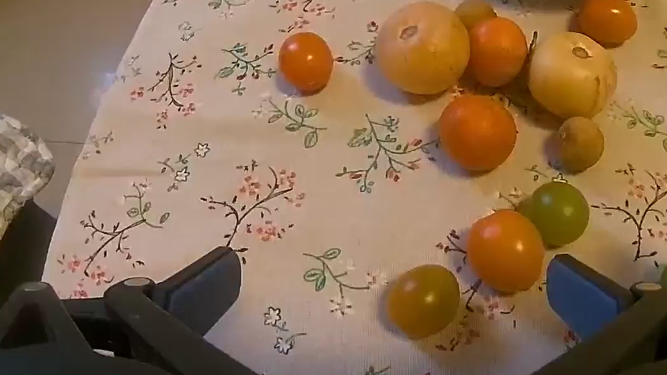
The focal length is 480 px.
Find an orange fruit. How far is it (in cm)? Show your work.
Pixel: (477, 127)
Edge pixels: (449, 103), (505, 159)
Span in pixels = √((505 - 449)² + (159 - 103)²) = 79 px
Real span ≈ 3.8 cm
Distance from the camera = focal length · real span / span in pixels = 480 · 3.8 / 79 = 23.1 cm
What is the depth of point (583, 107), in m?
0.23
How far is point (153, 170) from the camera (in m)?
0.25
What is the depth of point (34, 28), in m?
0.90
